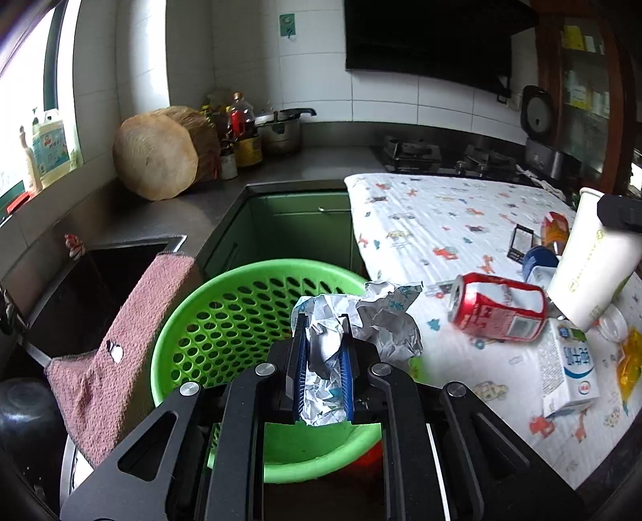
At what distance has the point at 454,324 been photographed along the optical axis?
231 mm

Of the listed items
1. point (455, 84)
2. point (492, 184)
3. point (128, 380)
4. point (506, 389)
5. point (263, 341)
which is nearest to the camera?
point (506, 389)

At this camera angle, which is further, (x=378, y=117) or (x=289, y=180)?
(x=378, y=117)

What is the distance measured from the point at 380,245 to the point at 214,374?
1.078ft

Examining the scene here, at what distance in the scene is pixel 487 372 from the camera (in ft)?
0.634

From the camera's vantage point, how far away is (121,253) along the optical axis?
458 millimetres

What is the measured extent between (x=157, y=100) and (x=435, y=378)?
1.027m

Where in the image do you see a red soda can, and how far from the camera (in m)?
(498,313), 0.197 m

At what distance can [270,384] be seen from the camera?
0.074m

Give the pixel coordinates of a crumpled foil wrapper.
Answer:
[353, 321]

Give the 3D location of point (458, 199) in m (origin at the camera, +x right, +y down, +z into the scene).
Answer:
(0.331, -0.146, 0.532)

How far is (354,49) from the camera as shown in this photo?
784 millimetres

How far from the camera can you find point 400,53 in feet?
2.568

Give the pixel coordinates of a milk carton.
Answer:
[568,369]

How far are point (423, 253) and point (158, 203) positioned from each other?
76.5 centimetres

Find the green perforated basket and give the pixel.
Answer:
(225,321)

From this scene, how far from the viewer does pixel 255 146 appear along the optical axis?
806 mm

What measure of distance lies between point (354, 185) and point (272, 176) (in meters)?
0.274

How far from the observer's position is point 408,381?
7.0cm

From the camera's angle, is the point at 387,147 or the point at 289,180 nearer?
the point at 289,180

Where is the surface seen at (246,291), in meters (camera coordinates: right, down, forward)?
(-0.109, 0.045, 0.335)
